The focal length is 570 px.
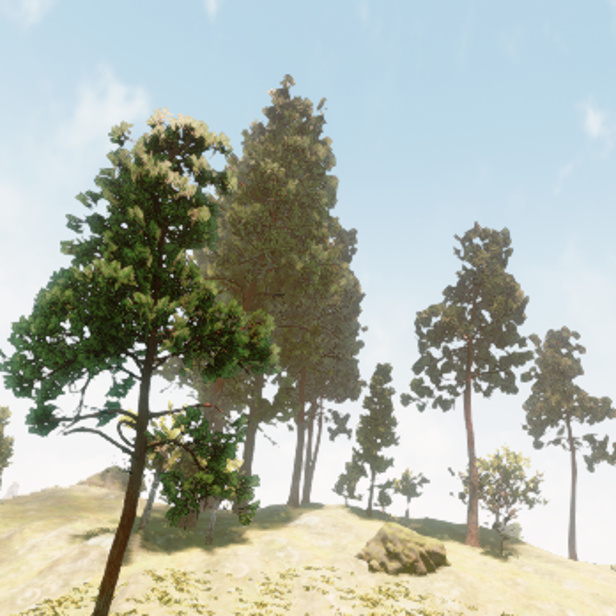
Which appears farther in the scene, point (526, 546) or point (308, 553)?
point (526, 546)

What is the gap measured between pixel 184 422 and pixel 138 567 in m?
23.7

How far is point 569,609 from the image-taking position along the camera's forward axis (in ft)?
114

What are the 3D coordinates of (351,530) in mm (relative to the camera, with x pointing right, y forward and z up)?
(3572, 44802, -18050)

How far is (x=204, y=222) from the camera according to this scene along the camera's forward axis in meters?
21.0

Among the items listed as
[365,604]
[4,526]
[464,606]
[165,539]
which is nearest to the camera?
[365,604]

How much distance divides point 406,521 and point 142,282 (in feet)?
159

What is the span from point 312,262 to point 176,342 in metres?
38.2

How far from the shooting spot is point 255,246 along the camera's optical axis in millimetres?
62761

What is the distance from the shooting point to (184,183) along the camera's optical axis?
20.3 meters

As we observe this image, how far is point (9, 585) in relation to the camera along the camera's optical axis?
3515 cm

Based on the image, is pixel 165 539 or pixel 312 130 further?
pixel 312 130

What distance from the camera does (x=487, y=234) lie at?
2611 inches

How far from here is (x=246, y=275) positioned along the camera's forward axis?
61.4 metres

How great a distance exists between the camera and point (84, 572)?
35830mm

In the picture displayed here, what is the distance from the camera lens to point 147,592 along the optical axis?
1282 inches

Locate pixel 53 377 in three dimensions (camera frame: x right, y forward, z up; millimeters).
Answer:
(-8407, 19038, -2367)

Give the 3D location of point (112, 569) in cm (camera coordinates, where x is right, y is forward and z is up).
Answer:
(-604, 1736, -813)

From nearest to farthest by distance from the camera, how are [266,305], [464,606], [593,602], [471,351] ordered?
[464,606], [593,602], [471,351], [266,305]

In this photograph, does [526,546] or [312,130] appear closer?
[526,546]

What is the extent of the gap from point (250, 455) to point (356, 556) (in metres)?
21.5

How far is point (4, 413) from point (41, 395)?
177 ft

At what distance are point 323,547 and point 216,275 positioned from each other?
34.1 m
